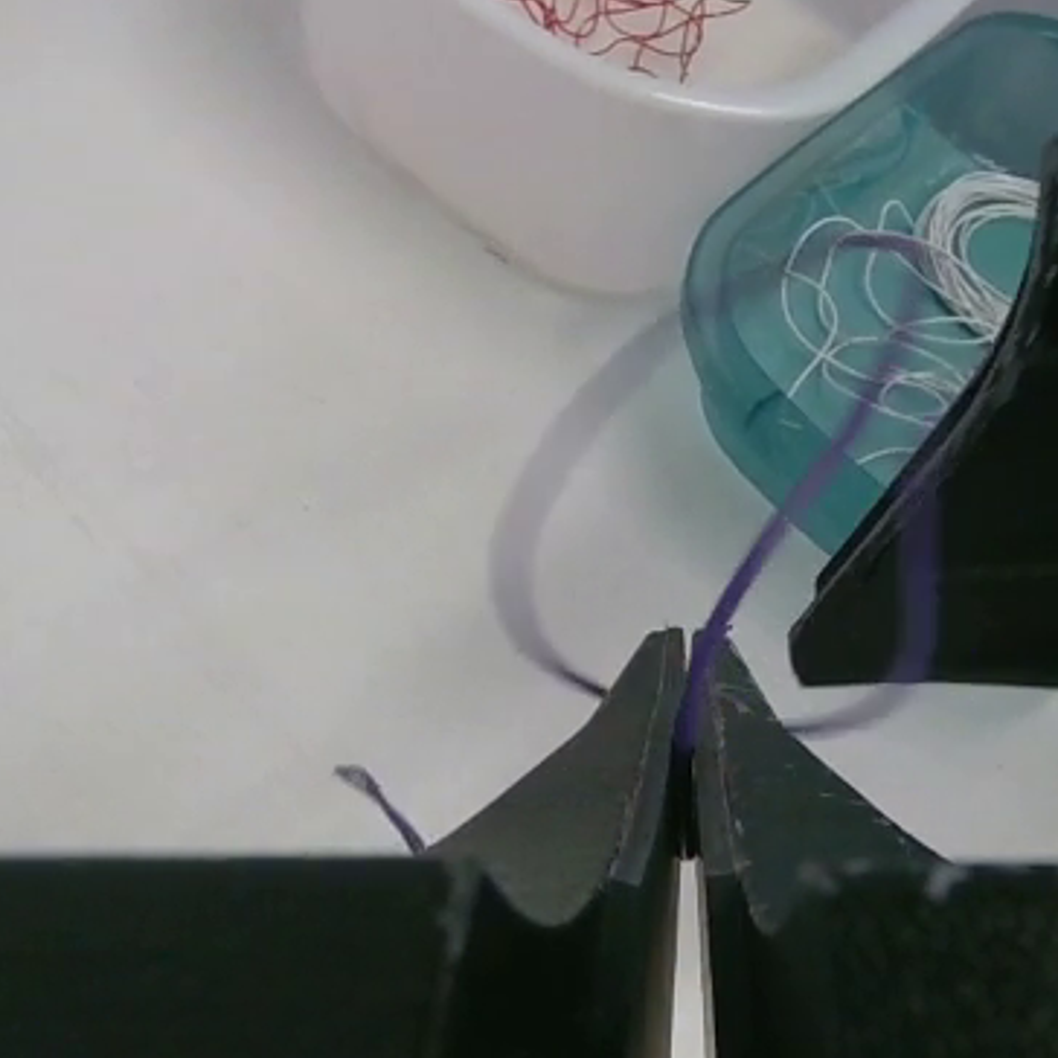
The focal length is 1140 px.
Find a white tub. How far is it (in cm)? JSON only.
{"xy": [585, 167], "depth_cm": 46.1}
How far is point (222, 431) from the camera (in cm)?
45.7
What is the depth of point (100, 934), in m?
0.033
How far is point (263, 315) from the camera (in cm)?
48.8
